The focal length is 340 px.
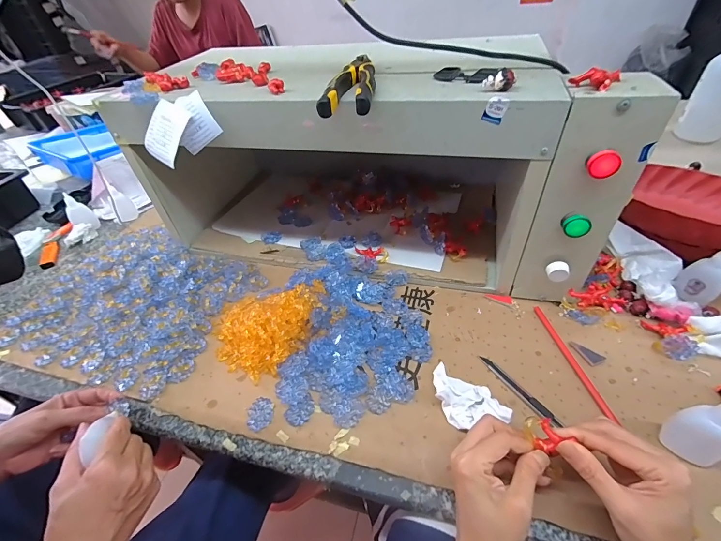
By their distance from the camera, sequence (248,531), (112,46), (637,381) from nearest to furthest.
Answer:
(637,381) < (248,531) < (112,46)

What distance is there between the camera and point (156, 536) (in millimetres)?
428

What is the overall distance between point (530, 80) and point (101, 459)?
54.9cm

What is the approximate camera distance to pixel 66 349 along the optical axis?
19.94 inches

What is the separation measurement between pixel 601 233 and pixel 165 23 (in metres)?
2.122

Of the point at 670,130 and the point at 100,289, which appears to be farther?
the point at 670,130

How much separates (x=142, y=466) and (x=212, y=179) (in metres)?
0.552

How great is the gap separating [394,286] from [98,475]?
40.3 cm

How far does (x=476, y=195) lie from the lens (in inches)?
26.83

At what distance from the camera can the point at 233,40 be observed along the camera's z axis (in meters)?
1.642

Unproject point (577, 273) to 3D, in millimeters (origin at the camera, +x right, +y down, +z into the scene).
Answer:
(292, 4, 457)

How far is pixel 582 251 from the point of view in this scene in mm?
431

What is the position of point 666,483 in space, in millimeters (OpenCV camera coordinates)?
(235, 164, 261)

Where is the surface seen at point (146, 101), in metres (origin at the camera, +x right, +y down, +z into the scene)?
(-0.275, -0.217, 0.436)

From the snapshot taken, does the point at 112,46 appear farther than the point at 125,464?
Yes

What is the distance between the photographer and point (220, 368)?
459mm

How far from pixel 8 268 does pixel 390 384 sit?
0.358 m

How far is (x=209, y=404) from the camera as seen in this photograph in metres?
0.425

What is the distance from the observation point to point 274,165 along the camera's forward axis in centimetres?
83.7

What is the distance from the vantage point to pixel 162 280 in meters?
0.567

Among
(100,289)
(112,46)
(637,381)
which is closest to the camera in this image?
(637,381)

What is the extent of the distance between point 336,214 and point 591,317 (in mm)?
452

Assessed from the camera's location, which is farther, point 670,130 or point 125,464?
point 670,130
